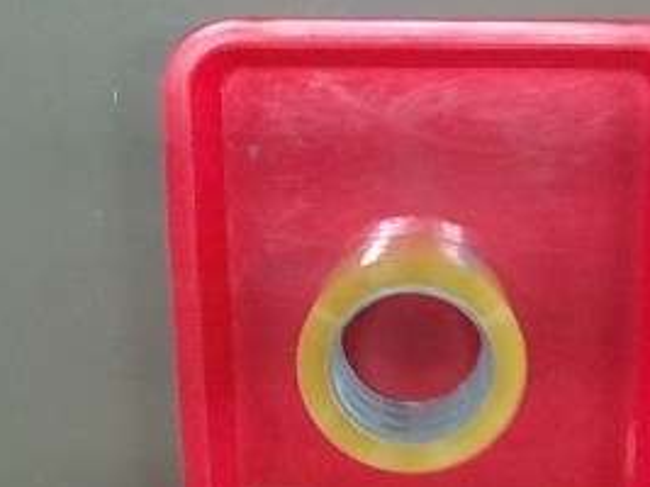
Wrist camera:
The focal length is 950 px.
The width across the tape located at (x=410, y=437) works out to 11 cm.
